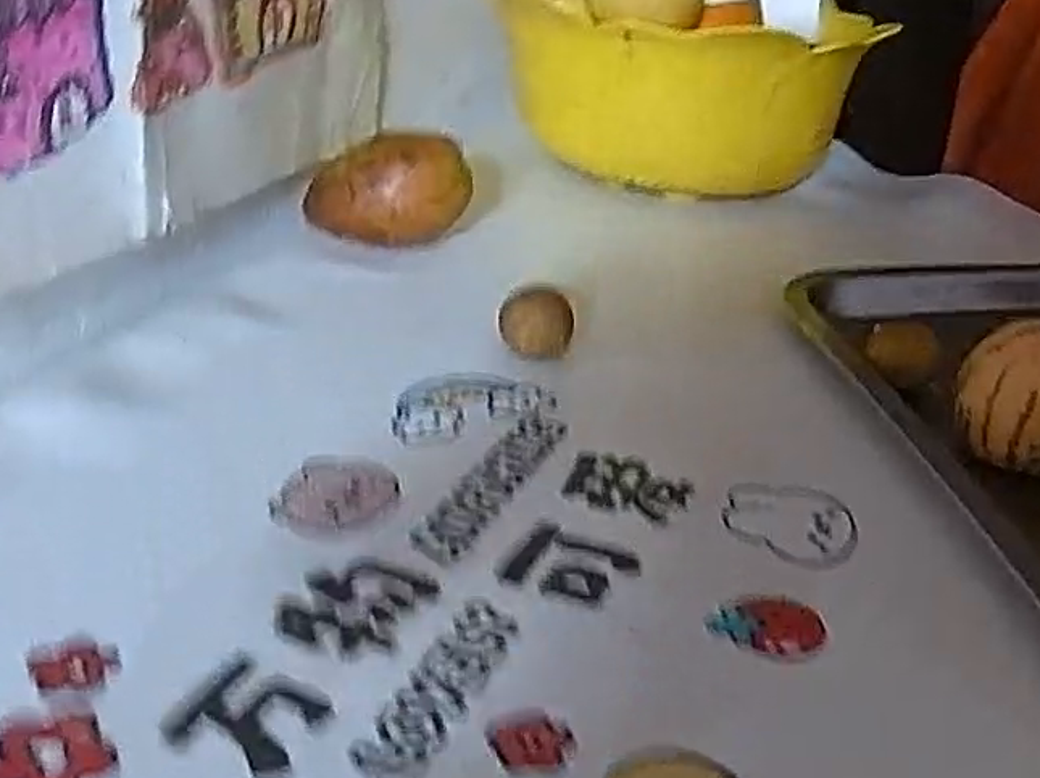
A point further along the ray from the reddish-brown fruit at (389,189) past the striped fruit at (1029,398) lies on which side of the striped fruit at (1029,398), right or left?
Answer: Right
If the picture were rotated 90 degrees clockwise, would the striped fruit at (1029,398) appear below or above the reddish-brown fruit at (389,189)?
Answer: Below
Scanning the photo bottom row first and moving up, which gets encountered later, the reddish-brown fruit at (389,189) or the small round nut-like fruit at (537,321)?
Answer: The reddish-brown fruit
